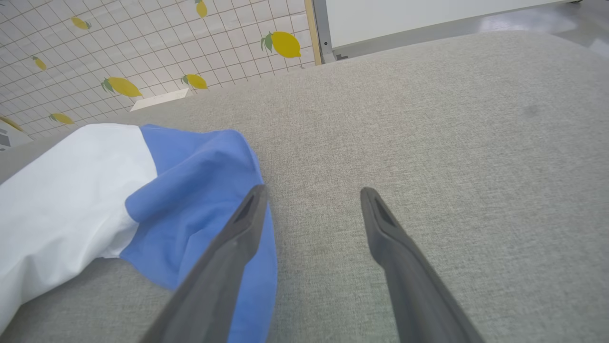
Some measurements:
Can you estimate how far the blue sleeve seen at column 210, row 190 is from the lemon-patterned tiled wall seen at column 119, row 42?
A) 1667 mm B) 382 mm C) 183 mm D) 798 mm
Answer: D
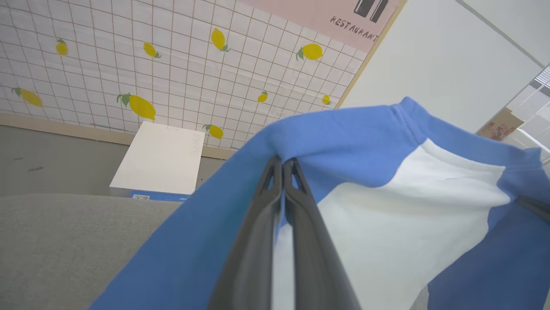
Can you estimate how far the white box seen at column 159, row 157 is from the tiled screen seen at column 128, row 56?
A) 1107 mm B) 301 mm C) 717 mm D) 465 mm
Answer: B
